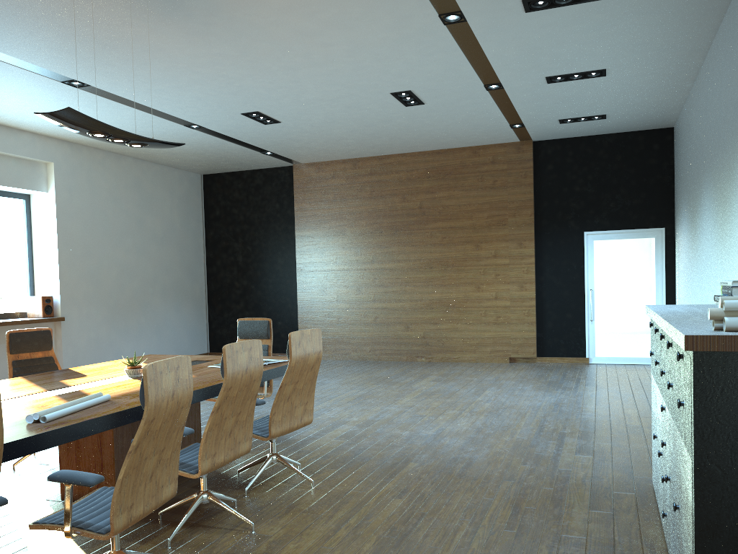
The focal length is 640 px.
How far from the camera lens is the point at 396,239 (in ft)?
37.6

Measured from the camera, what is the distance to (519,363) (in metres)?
10.8

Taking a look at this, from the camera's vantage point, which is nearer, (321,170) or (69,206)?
(69,206)

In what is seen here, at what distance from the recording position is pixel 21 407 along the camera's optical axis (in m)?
3.58

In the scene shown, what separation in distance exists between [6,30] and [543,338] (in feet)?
28.0

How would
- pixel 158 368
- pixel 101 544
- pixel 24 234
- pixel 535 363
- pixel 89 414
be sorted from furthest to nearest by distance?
pixel 535 363 > pixel 24 234 > pixel 101 544 > pixel 89 414 > pixel 158 368

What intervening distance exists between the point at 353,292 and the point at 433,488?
756cm

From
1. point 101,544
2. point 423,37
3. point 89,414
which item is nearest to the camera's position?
point 89,414

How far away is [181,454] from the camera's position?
392 cm

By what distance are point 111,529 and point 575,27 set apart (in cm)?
556

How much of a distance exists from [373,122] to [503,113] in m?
1.81

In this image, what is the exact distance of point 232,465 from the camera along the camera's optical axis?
515 centimetres

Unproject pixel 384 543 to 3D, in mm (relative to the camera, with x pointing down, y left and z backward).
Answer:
(1309, -86, -3530)

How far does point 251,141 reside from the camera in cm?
1010

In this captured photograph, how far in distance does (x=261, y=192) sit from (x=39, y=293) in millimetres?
4515

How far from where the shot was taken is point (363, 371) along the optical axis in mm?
10400

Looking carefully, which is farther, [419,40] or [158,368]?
[419,40]

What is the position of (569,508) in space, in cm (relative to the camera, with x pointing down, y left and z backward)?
(126, -125, -399)

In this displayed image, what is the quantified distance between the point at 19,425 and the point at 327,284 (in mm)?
8965

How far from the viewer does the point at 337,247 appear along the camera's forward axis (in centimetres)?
1187

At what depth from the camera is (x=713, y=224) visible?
643 centimetres

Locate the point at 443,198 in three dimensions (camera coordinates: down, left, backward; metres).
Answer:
(-1.89, -1.30, -11.13)
